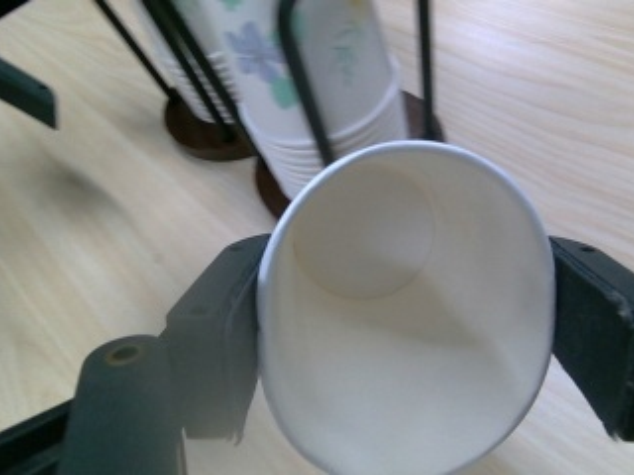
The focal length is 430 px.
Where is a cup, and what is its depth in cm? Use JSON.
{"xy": [407, 274], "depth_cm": 16.6}
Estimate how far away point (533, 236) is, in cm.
9.1
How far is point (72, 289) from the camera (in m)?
0.24
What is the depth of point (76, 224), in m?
0.26
